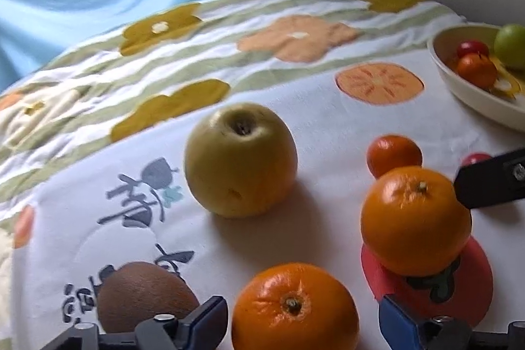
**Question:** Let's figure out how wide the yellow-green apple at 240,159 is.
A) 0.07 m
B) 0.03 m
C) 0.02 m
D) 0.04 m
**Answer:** A)

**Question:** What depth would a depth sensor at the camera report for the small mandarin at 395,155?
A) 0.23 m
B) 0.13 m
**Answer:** A)

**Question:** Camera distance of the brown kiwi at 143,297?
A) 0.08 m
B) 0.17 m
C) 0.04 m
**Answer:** B)

